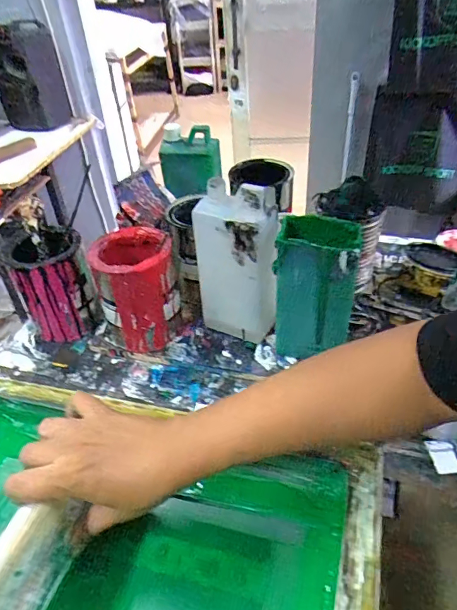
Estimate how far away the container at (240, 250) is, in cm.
57.9
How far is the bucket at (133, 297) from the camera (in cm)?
62.7
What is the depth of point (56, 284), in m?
0.62
